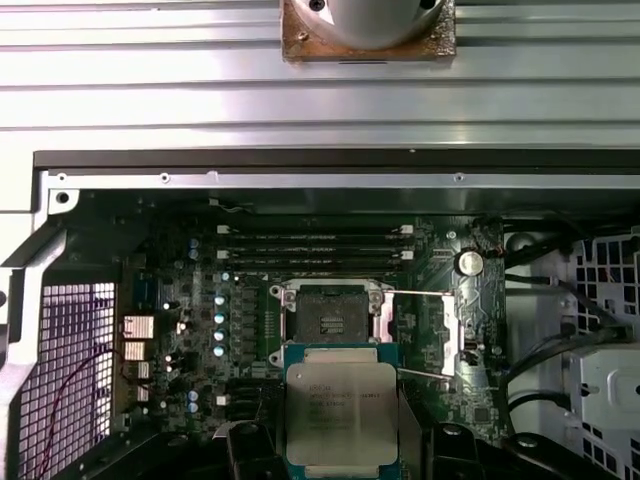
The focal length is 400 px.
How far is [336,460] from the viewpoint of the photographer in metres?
0.150

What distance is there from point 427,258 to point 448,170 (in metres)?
0.155

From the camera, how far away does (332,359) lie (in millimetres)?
155

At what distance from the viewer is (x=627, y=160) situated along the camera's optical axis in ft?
0.597

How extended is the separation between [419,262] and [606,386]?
0.482 feet

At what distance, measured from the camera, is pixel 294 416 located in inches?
5.95

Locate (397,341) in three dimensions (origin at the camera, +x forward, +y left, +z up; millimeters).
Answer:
(324, -65, -79)

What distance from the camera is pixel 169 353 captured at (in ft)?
1.069

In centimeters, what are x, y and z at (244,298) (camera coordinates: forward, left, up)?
(32.4, 6.0, -4.4)

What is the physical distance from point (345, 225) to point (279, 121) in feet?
0.381

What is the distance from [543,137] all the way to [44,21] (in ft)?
1.559

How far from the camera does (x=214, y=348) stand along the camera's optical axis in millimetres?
325

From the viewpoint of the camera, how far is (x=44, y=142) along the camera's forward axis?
359 millimetres

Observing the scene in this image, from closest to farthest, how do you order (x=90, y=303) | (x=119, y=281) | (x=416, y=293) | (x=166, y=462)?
1. (x=166, y=462)
2. (x=90, y=303)
3. (x=119, y=281)
4. (x=416, y=293)

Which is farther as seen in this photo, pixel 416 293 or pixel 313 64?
pixel 313 64

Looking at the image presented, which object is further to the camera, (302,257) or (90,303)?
(302,257)

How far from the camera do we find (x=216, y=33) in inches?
14.43

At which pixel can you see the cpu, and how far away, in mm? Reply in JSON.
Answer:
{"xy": [340, 408], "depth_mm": 151}
